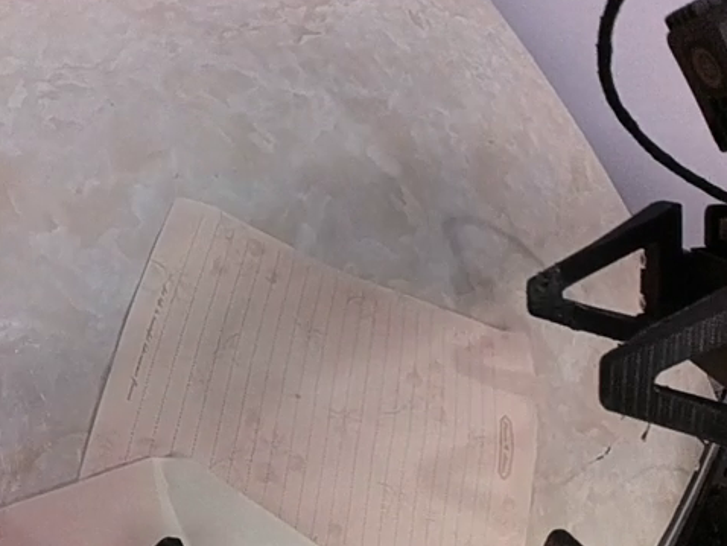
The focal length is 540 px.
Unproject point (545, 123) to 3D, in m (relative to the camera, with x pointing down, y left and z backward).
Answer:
(-0.142, -0.172, -0.479)

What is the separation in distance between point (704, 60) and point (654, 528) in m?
0.339

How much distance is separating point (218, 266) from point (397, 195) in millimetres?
127

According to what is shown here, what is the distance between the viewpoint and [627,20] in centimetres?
51.4

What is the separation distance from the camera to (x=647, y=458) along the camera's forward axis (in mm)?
358

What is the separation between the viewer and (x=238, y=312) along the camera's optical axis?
0.226m

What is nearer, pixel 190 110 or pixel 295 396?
pixel 295 396

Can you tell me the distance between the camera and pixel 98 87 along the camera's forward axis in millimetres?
232

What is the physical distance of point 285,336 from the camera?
0.235 meters

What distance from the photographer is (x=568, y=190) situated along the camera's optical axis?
1.465 feet

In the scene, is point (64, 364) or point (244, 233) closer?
point (64, 364)

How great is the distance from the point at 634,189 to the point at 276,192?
0.470m

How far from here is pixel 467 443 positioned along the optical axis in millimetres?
265

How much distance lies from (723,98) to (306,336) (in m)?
0.194

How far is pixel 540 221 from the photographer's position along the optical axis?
15.56 inches

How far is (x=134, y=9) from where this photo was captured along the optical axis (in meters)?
0.264

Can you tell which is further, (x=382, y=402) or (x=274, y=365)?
(x=382, y=402)

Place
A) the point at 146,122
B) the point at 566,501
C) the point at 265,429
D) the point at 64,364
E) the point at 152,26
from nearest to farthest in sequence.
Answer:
the point at 64,364 < the point at 265,429 < the point at 146,122 < the point at 152,26 < the point at 566,501

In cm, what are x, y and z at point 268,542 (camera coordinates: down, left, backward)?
(10.5, 3.7, -19.0)

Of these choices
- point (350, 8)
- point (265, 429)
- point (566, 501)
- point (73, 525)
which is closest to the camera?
point (73, 525)

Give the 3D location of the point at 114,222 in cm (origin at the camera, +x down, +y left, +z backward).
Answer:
(-2.2, 10.5, -21.1)

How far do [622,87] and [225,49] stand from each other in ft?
1.502

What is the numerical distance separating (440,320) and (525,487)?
4.21 inches
